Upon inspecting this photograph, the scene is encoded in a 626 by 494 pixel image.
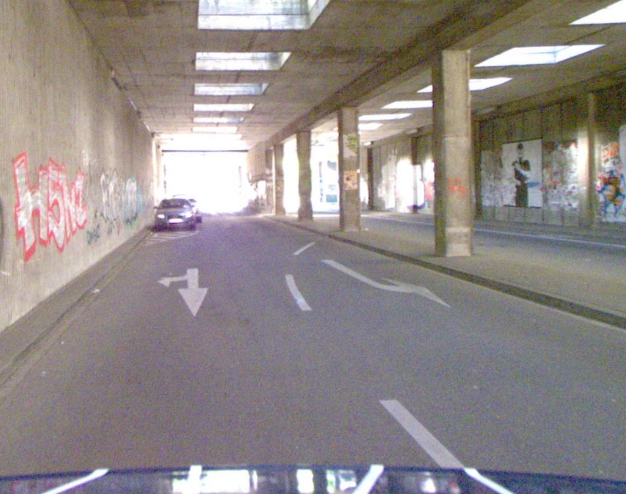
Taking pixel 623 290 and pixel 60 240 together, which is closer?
pixel 60 240

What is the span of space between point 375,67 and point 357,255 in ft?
16.3

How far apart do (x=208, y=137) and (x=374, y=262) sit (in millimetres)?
22829

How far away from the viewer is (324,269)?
11.4m

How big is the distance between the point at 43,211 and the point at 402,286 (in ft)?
19.5

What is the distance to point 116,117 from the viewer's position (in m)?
14.2

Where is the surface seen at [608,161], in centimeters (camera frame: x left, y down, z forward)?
(-904, -284, 1951)

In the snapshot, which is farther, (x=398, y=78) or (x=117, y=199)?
(x=117, y=199)

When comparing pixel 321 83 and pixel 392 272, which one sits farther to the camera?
pixel 321 83

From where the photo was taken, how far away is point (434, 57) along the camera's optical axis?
445 inches

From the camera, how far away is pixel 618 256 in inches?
549

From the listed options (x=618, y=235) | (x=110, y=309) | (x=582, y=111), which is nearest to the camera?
(x=110, y=309)

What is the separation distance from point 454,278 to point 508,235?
1104cm

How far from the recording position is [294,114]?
22.7 m

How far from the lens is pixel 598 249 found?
1540 cm

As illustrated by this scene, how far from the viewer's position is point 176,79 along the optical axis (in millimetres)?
14561

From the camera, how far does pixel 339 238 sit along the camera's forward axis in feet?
55.9

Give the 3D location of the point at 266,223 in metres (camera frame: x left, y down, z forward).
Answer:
(2.58, -1.17, 26.40)

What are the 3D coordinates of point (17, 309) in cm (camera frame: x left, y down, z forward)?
(357, 78, 591)

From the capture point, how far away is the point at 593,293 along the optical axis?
28.0 ft

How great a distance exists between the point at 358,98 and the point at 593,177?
8775mm

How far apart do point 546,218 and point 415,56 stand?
1260 cm

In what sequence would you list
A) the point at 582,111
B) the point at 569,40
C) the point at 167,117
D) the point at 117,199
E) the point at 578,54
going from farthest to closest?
the point at 167,117 → the point at 582,111 → the point at 578,54 → the point at 117,199 → the point at 569,40
